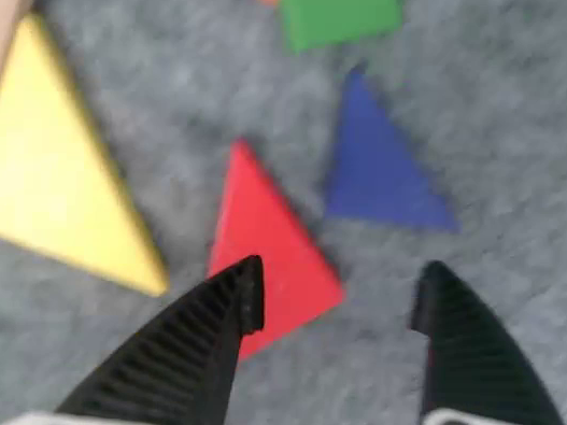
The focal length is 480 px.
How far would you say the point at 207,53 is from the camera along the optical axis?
0.151 metres

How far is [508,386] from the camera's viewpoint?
84 millimetres

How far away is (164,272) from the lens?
0.560 feet

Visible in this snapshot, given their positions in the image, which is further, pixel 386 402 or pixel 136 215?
pixel 386 402

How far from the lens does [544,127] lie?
16.5 cm

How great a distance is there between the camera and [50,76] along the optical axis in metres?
0.143

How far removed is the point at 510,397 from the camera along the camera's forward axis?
8.1 centimetres

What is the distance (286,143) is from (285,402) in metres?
0.106

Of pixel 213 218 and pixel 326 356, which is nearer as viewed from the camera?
pixel 213 218

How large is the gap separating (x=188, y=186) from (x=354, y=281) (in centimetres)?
7.0

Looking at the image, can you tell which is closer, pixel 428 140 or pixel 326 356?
pixel 428 140

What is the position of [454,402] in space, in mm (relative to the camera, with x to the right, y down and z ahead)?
(28, 32, 81)

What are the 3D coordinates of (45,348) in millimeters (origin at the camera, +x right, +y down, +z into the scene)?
(-86, 49, 182)

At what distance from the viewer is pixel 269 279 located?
172mm

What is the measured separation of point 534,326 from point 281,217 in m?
0.115

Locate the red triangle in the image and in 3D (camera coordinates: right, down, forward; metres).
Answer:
(269, 237), at (-0.005, 0.008, 0.166)

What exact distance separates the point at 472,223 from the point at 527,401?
10.4 centimetres

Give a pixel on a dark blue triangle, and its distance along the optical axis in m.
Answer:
(378, 168), 0.157 m

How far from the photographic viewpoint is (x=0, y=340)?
0.181m
